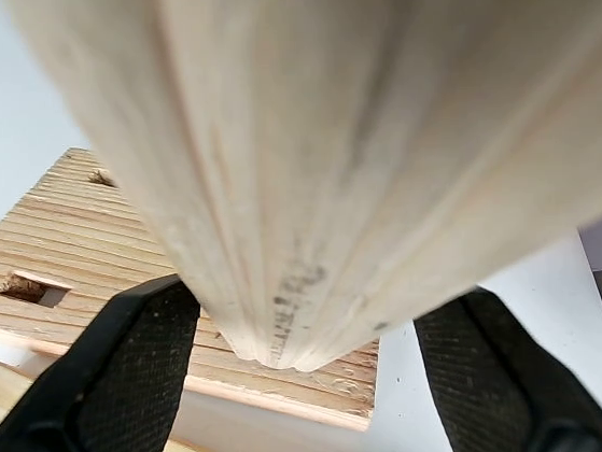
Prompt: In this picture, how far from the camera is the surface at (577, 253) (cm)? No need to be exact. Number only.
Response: 24

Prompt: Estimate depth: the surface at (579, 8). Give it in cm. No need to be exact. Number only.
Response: 4

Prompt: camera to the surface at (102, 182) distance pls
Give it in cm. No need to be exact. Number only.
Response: 19

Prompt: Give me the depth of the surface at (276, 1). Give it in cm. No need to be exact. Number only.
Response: 4

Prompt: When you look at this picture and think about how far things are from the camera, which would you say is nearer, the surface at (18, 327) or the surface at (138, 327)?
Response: surface at (138, 327)

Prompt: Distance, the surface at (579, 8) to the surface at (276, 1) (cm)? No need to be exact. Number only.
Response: 3

